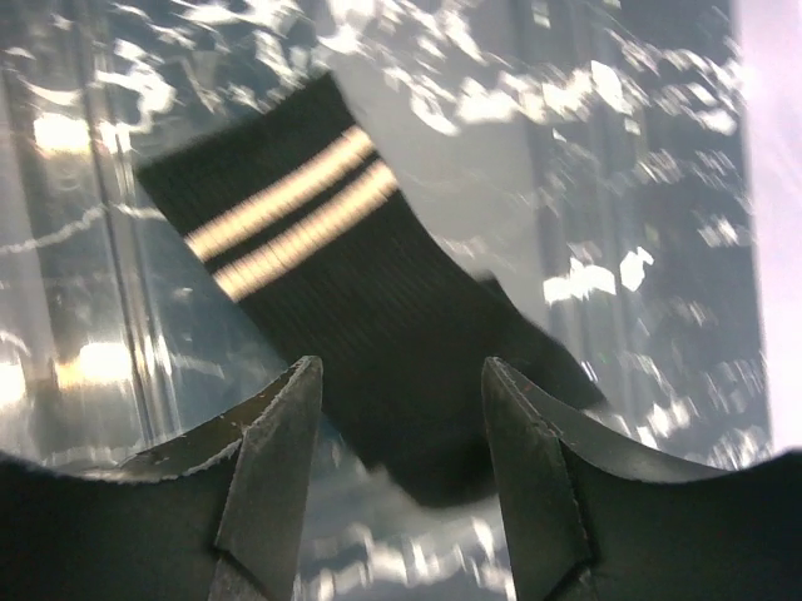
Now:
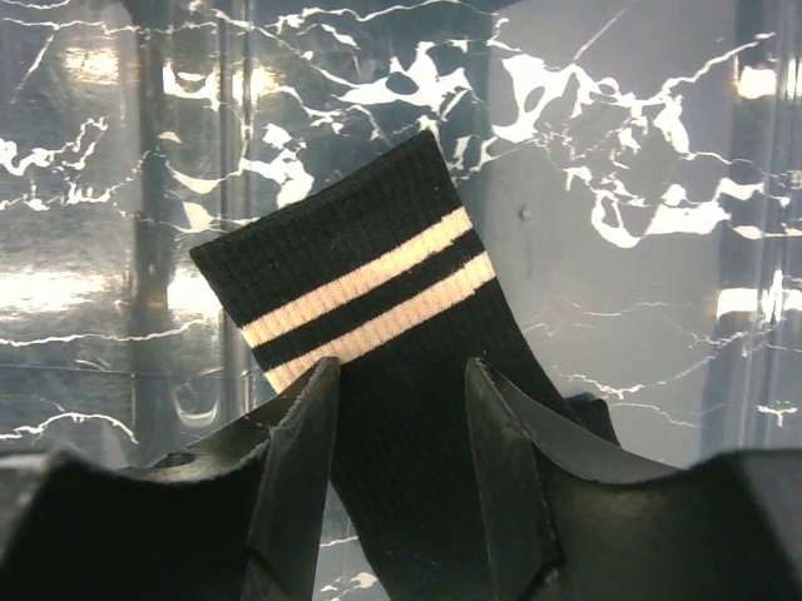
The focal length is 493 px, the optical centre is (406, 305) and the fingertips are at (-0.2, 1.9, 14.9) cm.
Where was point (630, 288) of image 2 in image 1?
[455, 162]
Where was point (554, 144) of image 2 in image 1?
[371, 51]
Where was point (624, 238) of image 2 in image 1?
[443, 123]
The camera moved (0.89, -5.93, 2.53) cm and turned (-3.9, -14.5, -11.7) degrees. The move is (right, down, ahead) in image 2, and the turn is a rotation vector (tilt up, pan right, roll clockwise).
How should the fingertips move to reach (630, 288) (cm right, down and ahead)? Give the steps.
Same point in image 1: (455, 162)
Lens distortion: small
Corrected for the turn = (455, 162) rotated by (3.9, 14.5, 11.7) degrees = (624, 141)
Shift in y = 141 − 288 = -147 px
Pixels from centre = 141 − 305 = -164 px
Depth = (focal length × move down − pixels from centre × move ahead) / shift = (493 × (-5.93) − (-164) × 2.53) / (-147) = (-2923.49 − (-414.92)) / (-147) = -2508.57 / (-147) = 17.1 cm
Right of the camera = (x − centre x) × depth / focal length = (630 − 406) × 17.1 / 493 = 7.8 cm
Down from the camera = (y − centre y) × depth / focal length = (288 − 305) × 17.1 / 493 = -0.6 cm
From the fingertips = (right, down, depth) − fingertips = (7.8, -0.6, 17.1) − (-0.2, 1.9, 14.9) = (8.0, -2.5, 2.2) cm
Between the fingers? no
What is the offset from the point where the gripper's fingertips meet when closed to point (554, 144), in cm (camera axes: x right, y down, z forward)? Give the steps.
Same point in image 1: (371, 51)
Lens distortion: small
Corrected for the turn = (371, 51) rotated by (3.9, 14.5, 11.7) degrees = (557, 10)
Shift in y = 10 − 144 = -134 px
Pixels from centre = 10 − 305 = -295 px
Depth = (focal length × move down − pixels from centre × move ahead) / shift = (493 × (-5.93) − (-295) × 2.53) / (-134) = (-2923.49 − (-746.35)) / (-134) = -2177.14 / (-134) = 16.2 cm
Right of the camera = (x − centre x) × depth / focal length = (554 − 406) × 16.2 / 493 = 4.9 cm
Down from the camera = (y − centre y) × depth / focal length = (144 − 305) × 16.2 / 493 = -5.3 cm
From the fingertips = (right, down, depth) − fingertips = (4.9, -5.3, 16.2) − (-0.2, 1.9, 14.9) = (5.1, -7.2, 1.3) cm
Between the fingers? no
